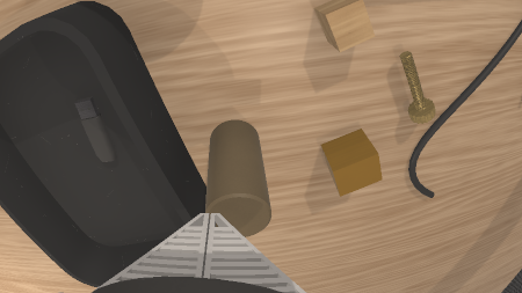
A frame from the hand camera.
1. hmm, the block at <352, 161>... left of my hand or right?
right
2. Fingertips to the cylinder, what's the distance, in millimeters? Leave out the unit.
23
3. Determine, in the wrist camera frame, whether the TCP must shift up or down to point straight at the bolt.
up
